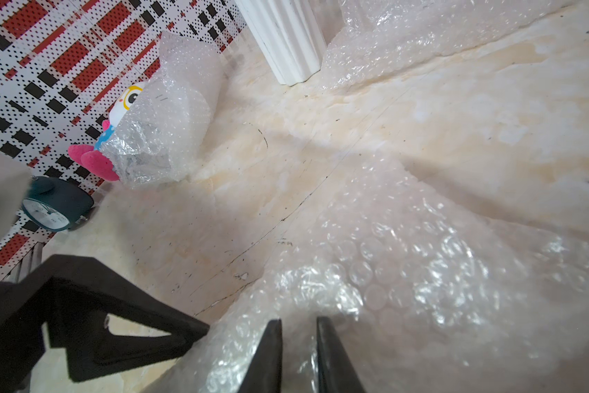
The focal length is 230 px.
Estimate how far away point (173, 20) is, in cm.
54.9
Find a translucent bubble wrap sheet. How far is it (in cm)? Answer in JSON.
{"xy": [151, 150], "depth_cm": 29.4}
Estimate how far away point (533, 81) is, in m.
0.166
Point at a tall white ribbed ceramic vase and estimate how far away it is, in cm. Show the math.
Pixel: (283, 25)
Endpoints: (259, 46), (315, 18)
Size in pixels = √((315 − 259)² + (46 − 18)²) = 63 px
True size ≈ 7.4 cm
Distance from the camera = focal length × true size / size in pixels = 230 × 7.4 / 63 = 27.0 cm
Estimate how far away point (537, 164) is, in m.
0.138
